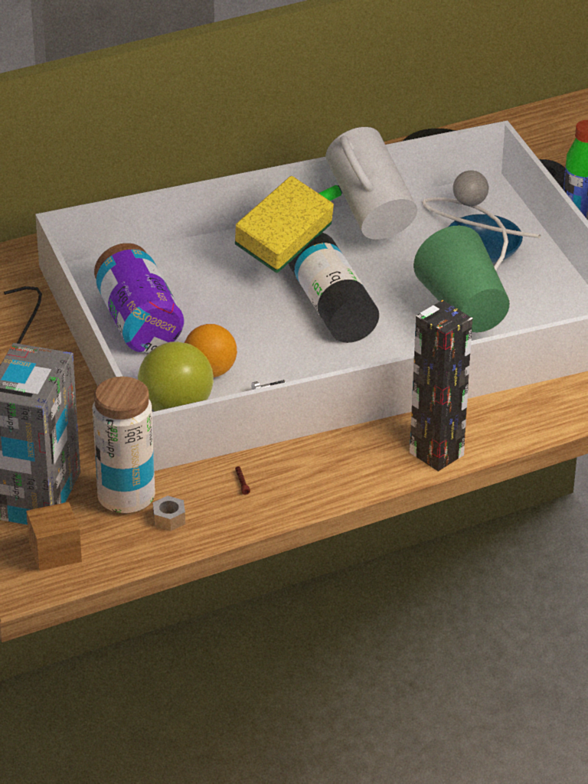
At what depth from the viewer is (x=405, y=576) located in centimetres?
361.7

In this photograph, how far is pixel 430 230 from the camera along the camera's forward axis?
2.96 meters

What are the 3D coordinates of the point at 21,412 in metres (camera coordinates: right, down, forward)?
(-0.272, 0.020, 2.449)

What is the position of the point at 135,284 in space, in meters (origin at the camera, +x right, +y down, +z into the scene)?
(-0.178, -0.121, 2.750)

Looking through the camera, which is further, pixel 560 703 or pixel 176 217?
pixel 560 703

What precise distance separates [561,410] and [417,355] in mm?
228

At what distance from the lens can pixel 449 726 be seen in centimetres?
338.2

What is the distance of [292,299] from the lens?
2.85 metres

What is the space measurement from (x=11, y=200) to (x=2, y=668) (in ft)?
2.54

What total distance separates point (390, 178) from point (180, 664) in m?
0.93

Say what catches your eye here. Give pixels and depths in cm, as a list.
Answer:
- ball [470,187]: 290.2 cm

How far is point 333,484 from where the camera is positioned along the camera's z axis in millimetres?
2599

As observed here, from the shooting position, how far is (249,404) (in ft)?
8.54

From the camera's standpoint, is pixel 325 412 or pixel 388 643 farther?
pixel 388 643

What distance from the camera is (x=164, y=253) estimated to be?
9.575 feet

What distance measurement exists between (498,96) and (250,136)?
0.36 metres

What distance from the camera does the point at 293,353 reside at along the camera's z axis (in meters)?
2.77

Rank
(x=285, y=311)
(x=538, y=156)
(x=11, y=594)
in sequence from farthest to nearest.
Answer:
(x=538, y=156) > (x=285, y=311) > (x=11, y=594)
